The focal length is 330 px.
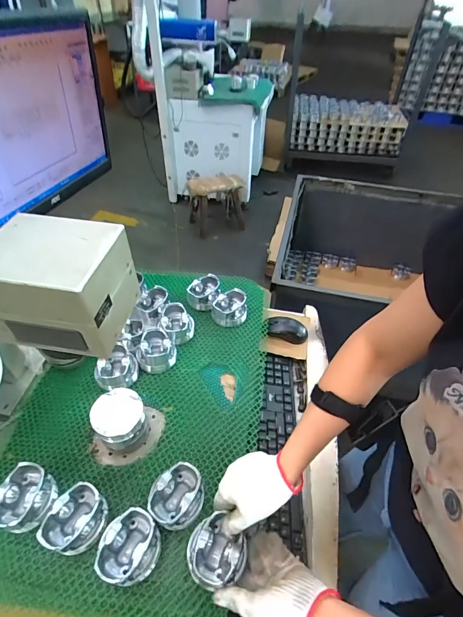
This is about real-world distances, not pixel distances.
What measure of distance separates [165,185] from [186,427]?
2171 millimetres

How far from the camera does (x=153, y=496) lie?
0.478 metres

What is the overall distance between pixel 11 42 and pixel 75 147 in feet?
0.655

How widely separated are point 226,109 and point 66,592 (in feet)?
6.777

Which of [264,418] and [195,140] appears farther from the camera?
[195,140]

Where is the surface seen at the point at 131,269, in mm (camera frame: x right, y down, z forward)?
(-107, -41, 358)

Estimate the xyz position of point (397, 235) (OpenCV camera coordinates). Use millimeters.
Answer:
(764, -338, 1540)

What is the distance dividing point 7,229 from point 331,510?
24.90 inches

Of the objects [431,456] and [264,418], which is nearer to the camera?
[431,456]

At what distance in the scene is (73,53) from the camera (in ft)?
1.989

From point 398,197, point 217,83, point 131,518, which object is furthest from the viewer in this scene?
point 217,83

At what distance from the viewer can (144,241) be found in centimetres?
222.9

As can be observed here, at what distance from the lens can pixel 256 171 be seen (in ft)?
8.844

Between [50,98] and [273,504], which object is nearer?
[273,504]

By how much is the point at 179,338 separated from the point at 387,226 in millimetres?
1216

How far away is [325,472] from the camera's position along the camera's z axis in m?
0.621

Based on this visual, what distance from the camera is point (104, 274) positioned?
30.6 centimetres

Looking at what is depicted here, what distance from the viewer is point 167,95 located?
1.900m

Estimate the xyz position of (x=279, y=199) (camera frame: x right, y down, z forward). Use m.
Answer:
(0.382, -0.865, 2.649)

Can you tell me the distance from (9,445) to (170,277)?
1.614 ft

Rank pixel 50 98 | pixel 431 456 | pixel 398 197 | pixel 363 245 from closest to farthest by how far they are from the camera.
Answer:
pixel 431 456 < pixel 50 98 < pixel 398 197 < pixel 363 245

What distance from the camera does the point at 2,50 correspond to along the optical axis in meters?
0.487

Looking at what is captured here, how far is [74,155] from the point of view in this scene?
684mm
